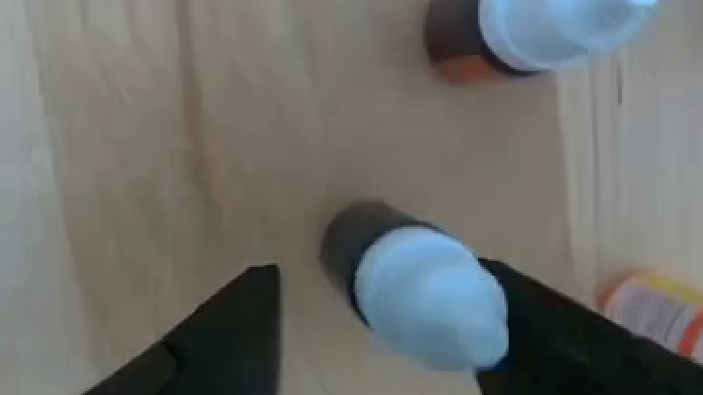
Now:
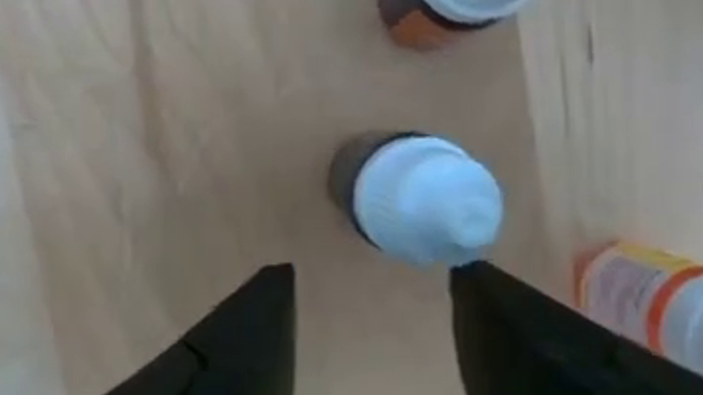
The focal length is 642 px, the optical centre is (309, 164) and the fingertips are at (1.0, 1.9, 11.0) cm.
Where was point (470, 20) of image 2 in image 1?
[529, 69]
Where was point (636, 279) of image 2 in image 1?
[664, 313]
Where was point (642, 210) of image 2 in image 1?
[660, 241]
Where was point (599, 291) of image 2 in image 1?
[625, 320]
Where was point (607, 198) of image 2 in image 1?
[629, 229]
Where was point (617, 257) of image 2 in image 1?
[641, 288]
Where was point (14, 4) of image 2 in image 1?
[60, 28]
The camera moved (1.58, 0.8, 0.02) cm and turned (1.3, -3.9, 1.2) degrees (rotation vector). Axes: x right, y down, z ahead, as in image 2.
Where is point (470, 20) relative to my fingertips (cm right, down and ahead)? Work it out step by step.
Same point in image 1: (529, 69)
Lens distortion: small
With the camera's turn undone = (529, 69) rotated by (-1.3, 3.9, -1.2) degrees = (576, 76)
Parallax in x = 576 − 470 = 106 px
Pixels from centre = 576 − 309 = 267 px
Depth = (focal length × move right − pixels from centre × move ahead) / parallax = (642 × 1.58 − 267 × 0.02) / 106 = (1014.36 − 5.34) / 106 = 1009.02 / 106 = 9.5 cm
Right of the camera = (x − centre x) × depth / focal length = (470 − 309) × 9.5 / 642 = 2.4 cm
Down from the camera = (y − centre y) × depth / focal length = (20 − 164) × 9.5 / 642 = -2.1 cm
Offset = (right, down, depth) − fingertips = (2.4, -2.1, 9.5) − (1.0, 1.9, 11.0) = (1.4, -4.0, -1.5) cm
Between the fingers? no
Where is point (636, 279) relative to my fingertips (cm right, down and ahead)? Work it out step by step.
Same point in image 1: (664, 313)
Lens distortion: small
With the camera's turn undone = (664, 313) rotated by (-1.3, 3.9, -1.2) degrees = (729, 327)
Parallax in x = 729 − 636 = 93 px
Pixels from centre = 729 − 309 = 420 px
Depth = (focal length × move right − pixels from centre × move ahead) / parallax = (642 × 1.58 − 420 × 0.02) / 93 = (1014.36 − 8.4) / 93 = 1005.96 / 93 = 10.8 cm
Right of the camera = (x − centre x) × depth / focal length = (636 − 309) × 10.8 / 642 = 5.5 cm
Down from the camera = (y − centre y) × depth / focal length = (279 − 164) × 10.8 / 642 = 1.9 cm
Offset = (right, down, depth) − fingertips = (5.5, 1.9, 10.8) − (1.0, 1.9, 11.0) = (4.5, 0.0, -0.2) cm
Between the fingers? maybe
